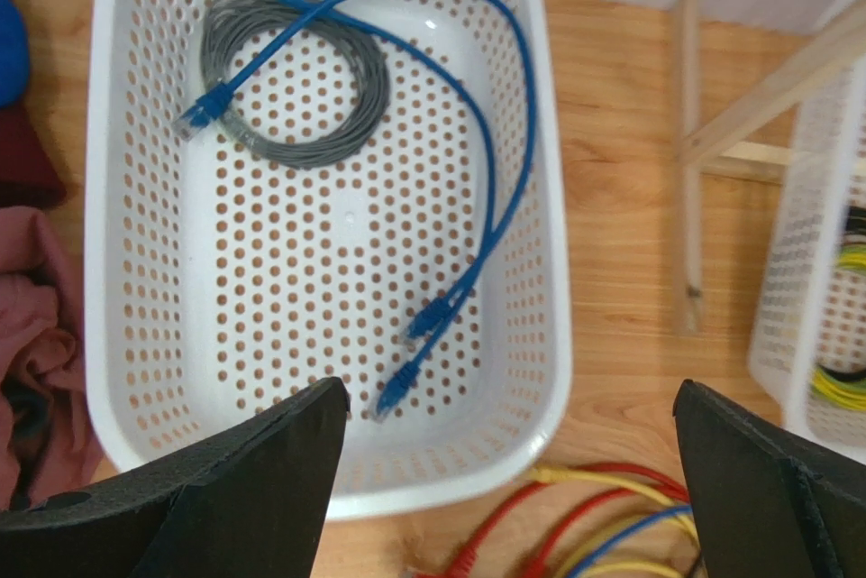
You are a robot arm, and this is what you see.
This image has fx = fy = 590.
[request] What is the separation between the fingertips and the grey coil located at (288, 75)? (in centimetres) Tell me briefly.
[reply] The distance separating the grey coil located at (288, 75) from the fingertips is 34.2 centimetres.
